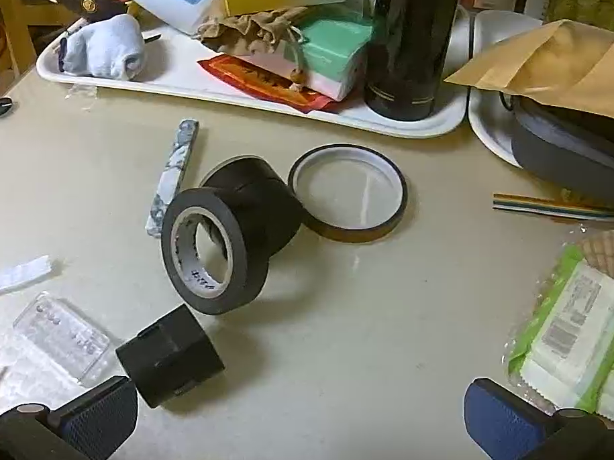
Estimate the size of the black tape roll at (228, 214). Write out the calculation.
True size ≈ 7.0 cm
Edges: (208, 187), (222, 313)
Size in pixels = √((222 − 208)² + (313 − 187)²) = 127 px
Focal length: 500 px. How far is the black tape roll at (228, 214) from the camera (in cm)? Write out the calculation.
Distance from the camera = focal length × true size / size in pixels = 500 × 7.0 / 127 = 27.6 cm
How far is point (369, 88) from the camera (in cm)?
40.6
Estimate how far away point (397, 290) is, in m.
0.315
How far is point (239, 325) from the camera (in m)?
0.298
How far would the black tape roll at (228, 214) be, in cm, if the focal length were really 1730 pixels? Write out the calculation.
Distance from the camera = focal length × true size / size in pixels = 1730 × 7.0 / 127 = 95.4 cm
